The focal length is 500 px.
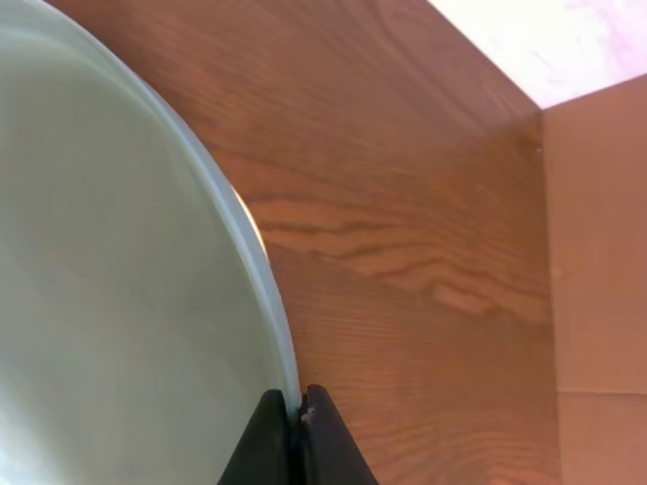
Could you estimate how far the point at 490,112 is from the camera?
654mm

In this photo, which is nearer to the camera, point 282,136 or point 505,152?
point 282,136

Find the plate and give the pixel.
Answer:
[25, 279]

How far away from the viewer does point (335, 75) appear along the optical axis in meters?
0.451

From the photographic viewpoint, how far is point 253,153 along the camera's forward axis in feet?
1.207

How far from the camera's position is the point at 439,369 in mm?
482

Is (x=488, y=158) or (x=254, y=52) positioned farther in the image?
(x=488, y=158)

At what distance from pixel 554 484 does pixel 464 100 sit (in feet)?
1.528

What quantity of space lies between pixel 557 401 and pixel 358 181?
1.349ft

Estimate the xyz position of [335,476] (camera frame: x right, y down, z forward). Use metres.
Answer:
(0.001, 0.029, 0.062)

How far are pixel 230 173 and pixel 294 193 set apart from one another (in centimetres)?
6.0

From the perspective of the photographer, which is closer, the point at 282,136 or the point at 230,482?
the point at 230,482

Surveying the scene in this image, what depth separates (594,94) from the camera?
72.0 centimetres

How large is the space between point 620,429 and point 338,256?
1.382ft

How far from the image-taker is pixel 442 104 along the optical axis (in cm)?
57.7

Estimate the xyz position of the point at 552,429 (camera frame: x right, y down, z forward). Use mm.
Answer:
(276, 226, 620)

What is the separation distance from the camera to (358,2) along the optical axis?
0.497m

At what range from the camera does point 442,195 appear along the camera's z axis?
54.0 centimetres
